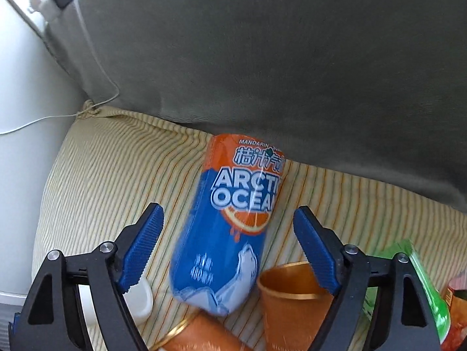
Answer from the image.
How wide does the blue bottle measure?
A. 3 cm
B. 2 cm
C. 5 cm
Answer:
C. 5 cm
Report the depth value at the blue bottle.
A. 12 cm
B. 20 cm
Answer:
A. 12 cm
